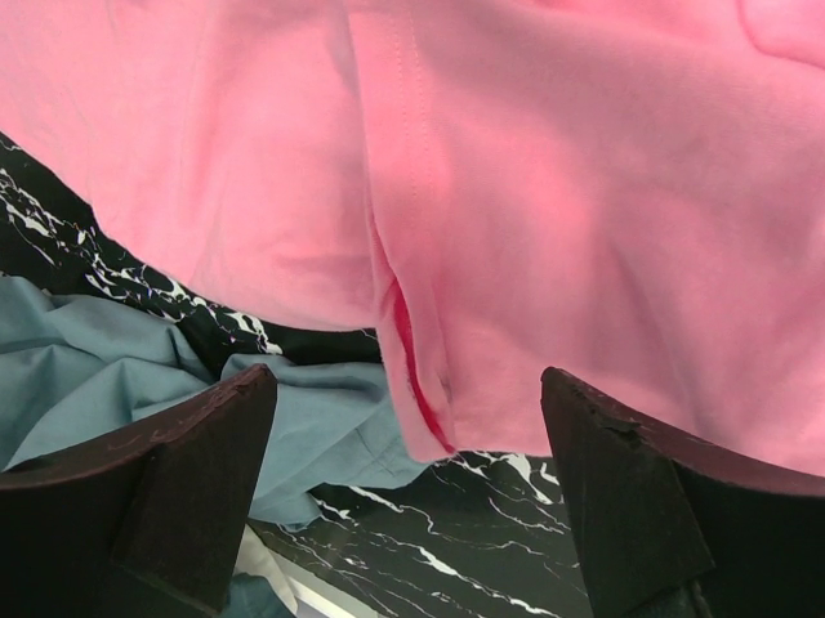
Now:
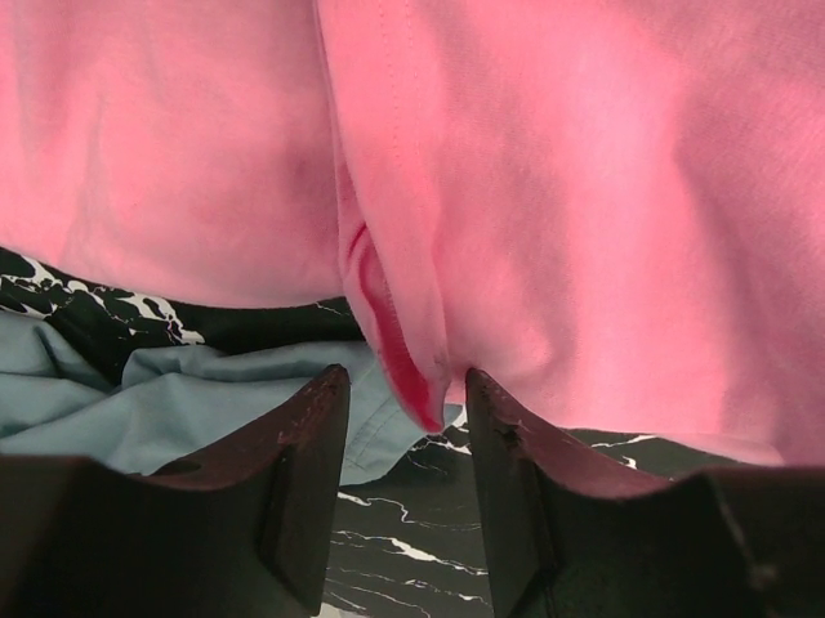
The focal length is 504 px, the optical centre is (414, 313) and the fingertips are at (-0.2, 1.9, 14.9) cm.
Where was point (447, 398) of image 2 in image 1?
[455, 420]
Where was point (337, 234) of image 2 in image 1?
[371, 271]
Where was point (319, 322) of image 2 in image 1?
[364, 347]
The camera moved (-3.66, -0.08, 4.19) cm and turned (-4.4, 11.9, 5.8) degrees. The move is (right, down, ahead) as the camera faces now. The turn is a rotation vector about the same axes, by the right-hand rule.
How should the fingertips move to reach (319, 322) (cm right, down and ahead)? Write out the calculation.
Same point in image 1: (364, 347)
Lens distortion: small
With the camera's turn undone = (364, 347) rotated by (4.4, -11.9, -5.8) degrees = (257, 319)
Disparity in x = 257 - 319 = -62 px
Pixels from centre = 257 - 414 = -157 px
Depth = (focal length * move right - pixels from centre * move ahead) / disparity = (504 * (-3.66) - (-157) * 4.19) / (-62) = (-1844.64 - (-657.83)) / (-62) = -1186.81 / (-62) = 19.1 cm
Right of the camera = (x - centre x) * depth / focal length = (319 - 414) * 19.1 / 504 = -3.6 cm
Down from the camera = (y - centre y) * depth / focal length = (322 - 313) * 19.1 / 504 = 0.3 cm
Offset = (right, down, depth) - fingertips = (-3.6, 0.3, 19.1) - (-0.2, 1.9, 14.9) = (-3.4, -1.6, 4.2) cm
Would the fingertips close on that exact spot? no
